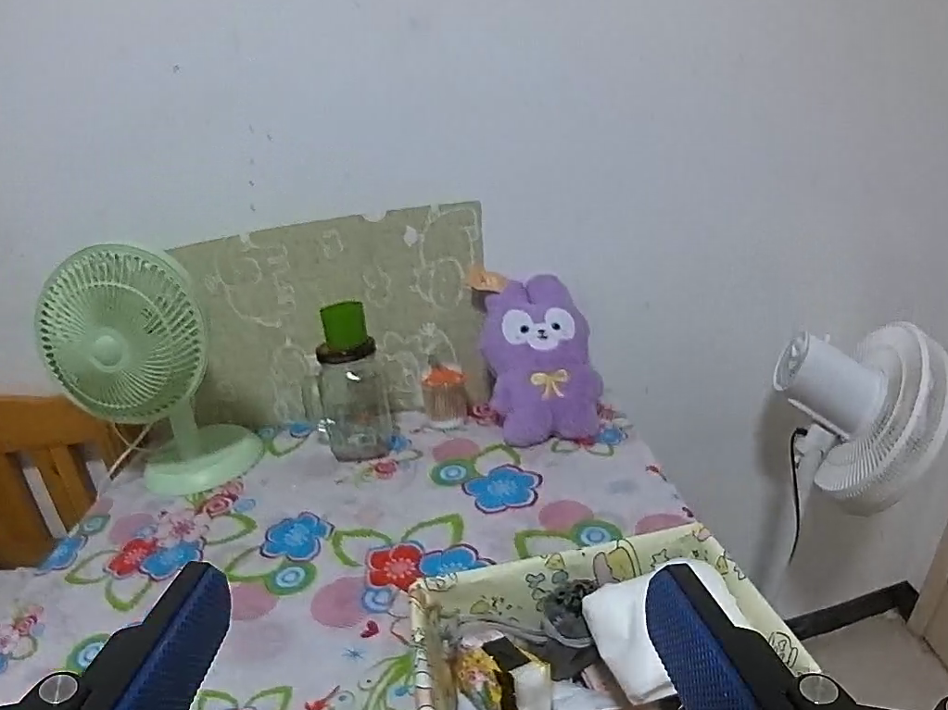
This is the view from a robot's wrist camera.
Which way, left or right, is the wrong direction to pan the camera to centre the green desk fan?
Right
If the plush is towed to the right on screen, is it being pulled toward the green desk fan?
No
